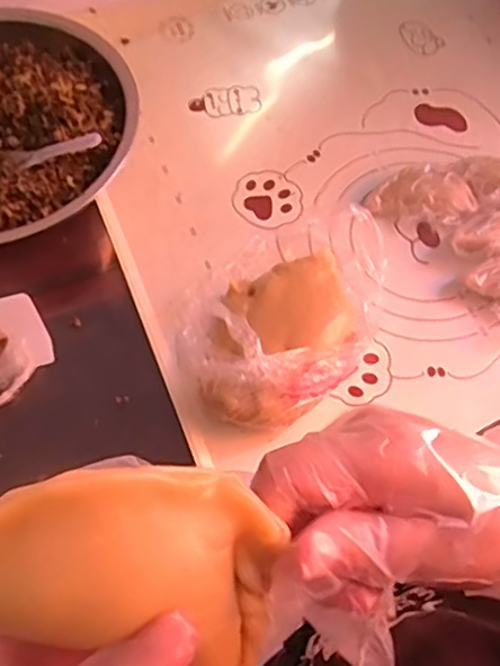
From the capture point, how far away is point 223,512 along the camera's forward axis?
0.670 feet

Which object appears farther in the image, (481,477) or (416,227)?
(416,227)

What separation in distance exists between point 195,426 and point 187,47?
555 millimetres

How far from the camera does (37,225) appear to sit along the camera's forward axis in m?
0.740

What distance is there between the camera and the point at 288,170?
0.850 meters

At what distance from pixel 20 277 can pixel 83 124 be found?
19.2 centimetres

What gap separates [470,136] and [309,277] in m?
0.366

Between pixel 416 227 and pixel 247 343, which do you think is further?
pixel 416 227

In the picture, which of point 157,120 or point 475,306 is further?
point 157,120

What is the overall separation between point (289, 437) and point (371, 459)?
0.490 m

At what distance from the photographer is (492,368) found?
2.424 ft

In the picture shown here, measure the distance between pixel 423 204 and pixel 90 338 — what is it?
1.400 ft

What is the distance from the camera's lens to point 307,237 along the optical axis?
80.3cm

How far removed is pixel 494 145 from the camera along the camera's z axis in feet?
2.928

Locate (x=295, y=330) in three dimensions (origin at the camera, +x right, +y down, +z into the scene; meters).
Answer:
(0.048, -0.003, 0.687)

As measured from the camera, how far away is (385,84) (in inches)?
36.94

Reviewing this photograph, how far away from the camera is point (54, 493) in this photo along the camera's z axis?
0.186 metres

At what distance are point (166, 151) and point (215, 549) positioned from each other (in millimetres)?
727

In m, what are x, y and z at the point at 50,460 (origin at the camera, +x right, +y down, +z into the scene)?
(-0.209, 0.134, 0.703)

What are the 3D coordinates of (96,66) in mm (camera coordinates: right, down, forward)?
(-193, -336, 841)

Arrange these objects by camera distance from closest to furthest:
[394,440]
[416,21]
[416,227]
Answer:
[394,440], [416,227], [416,21]

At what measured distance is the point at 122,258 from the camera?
0.795 m

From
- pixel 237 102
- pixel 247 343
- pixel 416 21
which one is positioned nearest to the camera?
pixel 247 343
